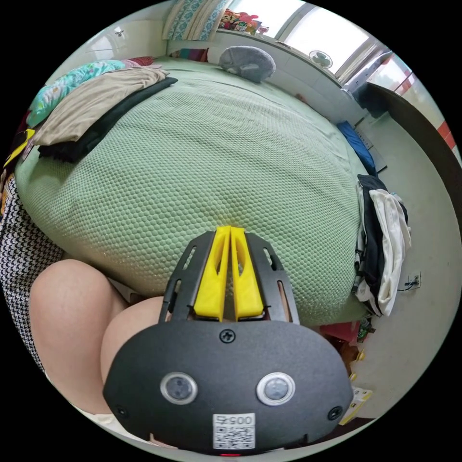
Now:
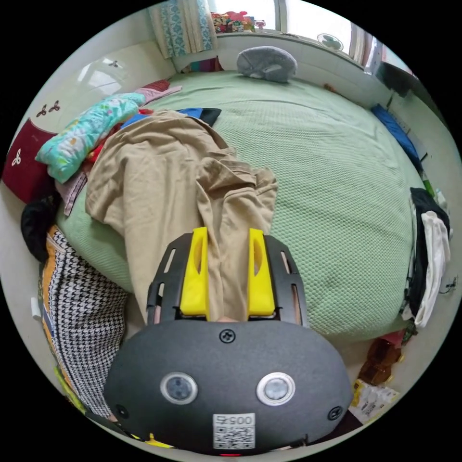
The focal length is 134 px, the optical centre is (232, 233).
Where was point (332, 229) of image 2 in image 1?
[247, 167]
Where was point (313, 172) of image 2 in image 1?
[240, 126]
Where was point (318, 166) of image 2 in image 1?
[247, 124]
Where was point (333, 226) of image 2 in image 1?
[248, 166]
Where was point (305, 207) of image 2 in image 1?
[219, 145]
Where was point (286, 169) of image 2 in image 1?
[211, 119]
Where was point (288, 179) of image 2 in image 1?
[209, 125]
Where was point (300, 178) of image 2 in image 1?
[222, 127]
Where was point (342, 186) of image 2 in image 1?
[270, 142]
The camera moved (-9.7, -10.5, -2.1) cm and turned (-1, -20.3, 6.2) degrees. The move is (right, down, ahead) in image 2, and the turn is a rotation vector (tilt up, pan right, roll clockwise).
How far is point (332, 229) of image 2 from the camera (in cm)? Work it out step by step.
In image 1: (247, 167)
Lens distortion: too large to triangulate
Depth ~ 19.8 cm
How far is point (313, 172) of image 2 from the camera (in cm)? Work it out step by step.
In image 1: (240, 126)
Lens distortion: too large to triangulate
Depth ~ 23.1 cm
